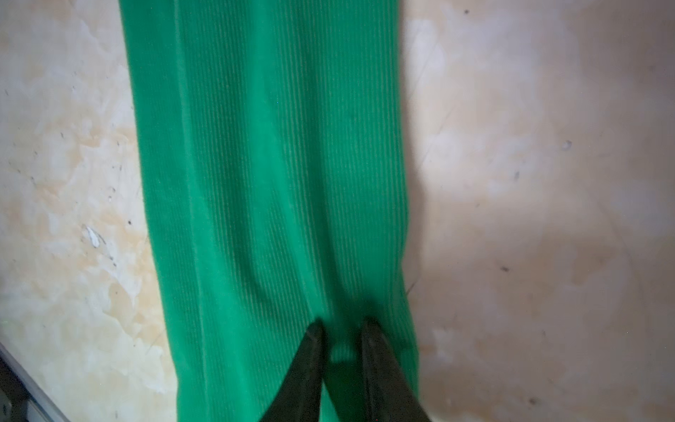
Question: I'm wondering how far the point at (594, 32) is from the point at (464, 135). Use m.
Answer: 0.042 m.

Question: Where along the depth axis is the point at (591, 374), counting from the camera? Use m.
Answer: 0.076 m.

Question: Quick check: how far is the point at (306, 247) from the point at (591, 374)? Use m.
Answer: 0.102 m.

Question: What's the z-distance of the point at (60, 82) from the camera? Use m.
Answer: 0.162 m.

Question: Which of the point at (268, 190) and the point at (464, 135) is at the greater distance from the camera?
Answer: The point at (268, 190).

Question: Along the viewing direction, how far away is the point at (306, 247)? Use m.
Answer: 0.094 m.

